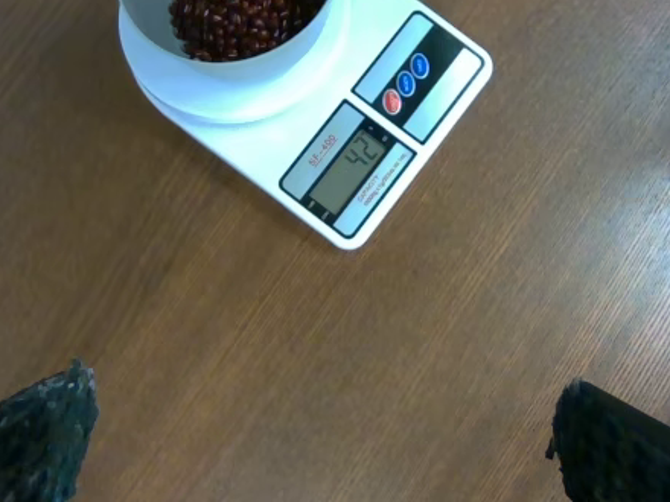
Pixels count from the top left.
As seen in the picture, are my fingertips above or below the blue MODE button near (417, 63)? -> In the picture, the fingertips are below the blue MODE button near (417, 63).
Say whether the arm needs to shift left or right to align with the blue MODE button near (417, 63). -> I'm going with right.
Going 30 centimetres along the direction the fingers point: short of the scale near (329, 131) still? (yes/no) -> No.
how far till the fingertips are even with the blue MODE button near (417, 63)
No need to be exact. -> I'd say 10 inches.
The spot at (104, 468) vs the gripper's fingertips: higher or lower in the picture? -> The spot at (104, 468) is lower in the picture.
